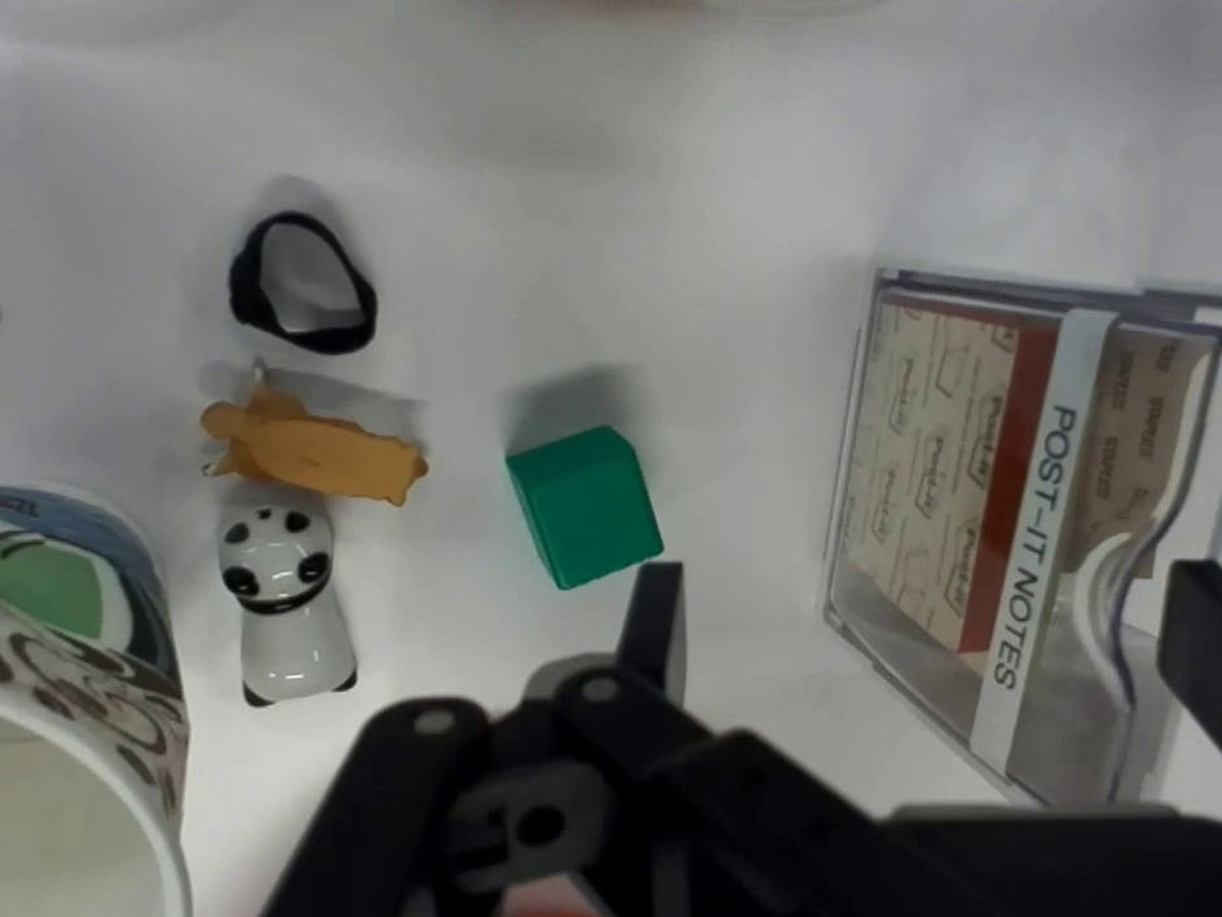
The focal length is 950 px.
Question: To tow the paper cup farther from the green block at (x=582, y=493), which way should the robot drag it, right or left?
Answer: Left

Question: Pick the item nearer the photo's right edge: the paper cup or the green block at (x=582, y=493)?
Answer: The green block

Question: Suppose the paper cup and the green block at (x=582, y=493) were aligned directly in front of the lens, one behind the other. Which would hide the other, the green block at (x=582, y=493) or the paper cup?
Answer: The paper cup

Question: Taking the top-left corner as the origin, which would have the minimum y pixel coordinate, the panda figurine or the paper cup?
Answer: The panda figurine

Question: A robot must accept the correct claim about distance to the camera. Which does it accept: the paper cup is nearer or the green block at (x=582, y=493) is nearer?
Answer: The paper cup is nearer

